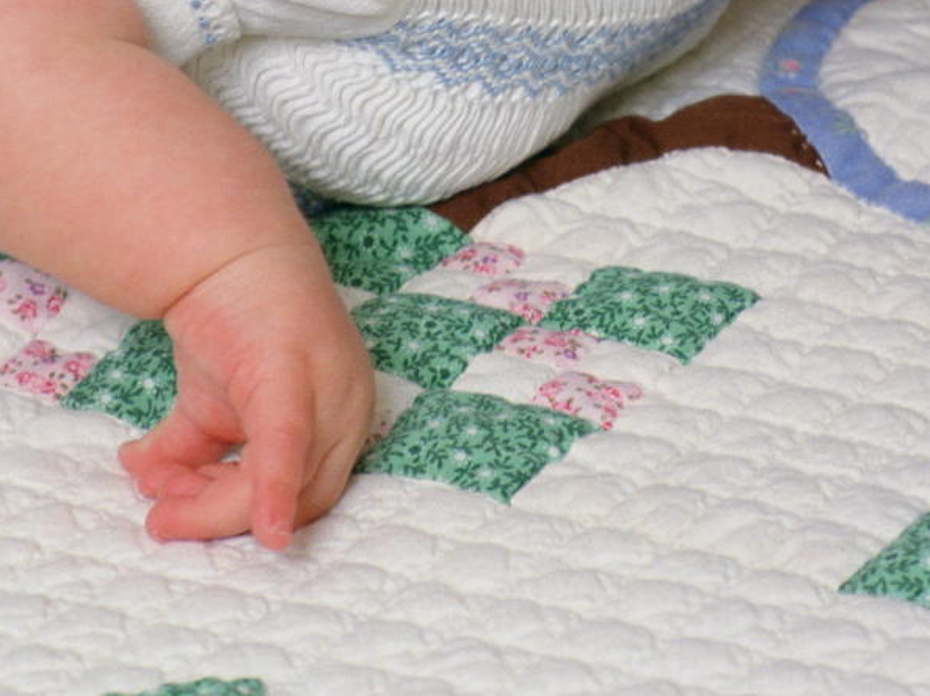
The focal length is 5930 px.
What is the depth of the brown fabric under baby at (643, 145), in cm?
115.4
